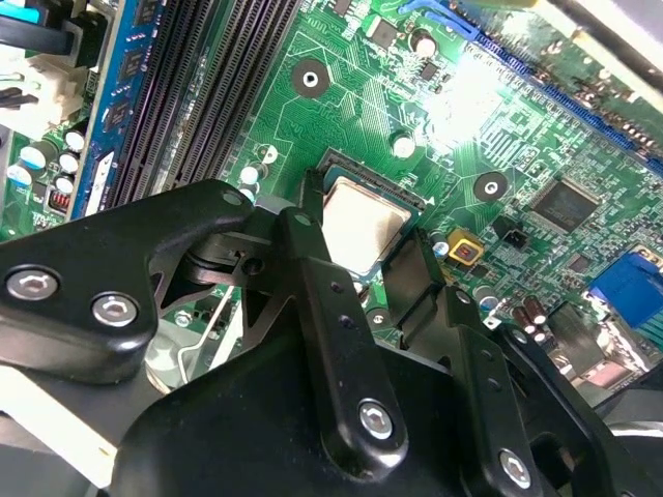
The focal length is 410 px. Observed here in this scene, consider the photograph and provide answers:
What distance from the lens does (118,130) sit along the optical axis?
124mm

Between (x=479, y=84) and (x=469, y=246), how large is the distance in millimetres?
59

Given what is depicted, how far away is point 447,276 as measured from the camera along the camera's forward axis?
0.567 ft

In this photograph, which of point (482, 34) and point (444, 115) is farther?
point (444, 115)

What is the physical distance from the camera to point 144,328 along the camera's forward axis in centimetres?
6.4

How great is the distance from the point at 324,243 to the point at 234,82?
0.063 metres

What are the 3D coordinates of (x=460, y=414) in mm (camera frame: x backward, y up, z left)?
(-80, -33, -25)

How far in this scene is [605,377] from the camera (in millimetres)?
156

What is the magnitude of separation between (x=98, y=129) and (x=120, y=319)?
0.070m

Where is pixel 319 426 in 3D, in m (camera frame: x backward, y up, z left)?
(-0.064, -0.028, 0.002)

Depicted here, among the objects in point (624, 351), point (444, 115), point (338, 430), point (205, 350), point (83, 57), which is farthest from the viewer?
point (205, 350)

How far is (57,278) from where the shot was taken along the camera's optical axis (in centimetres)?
6.5

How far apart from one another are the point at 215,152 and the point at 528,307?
14.2 cm

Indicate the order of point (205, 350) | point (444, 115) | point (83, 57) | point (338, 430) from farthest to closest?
point (205, 350) → point (444, 115) → point (83, 57) → point (338, 430)

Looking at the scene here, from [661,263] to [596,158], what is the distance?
60 mm

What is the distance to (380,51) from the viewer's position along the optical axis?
0.125 m

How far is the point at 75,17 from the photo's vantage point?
107 mm

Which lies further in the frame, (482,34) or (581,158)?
(581,158)

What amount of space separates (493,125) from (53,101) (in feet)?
0.443

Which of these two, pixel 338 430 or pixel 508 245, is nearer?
pixel 338 430

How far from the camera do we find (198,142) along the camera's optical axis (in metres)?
0.139

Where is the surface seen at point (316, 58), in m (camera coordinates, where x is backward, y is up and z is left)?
(-0.127, 0.058, 0.004)

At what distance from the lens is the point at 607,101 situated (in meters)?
0.086
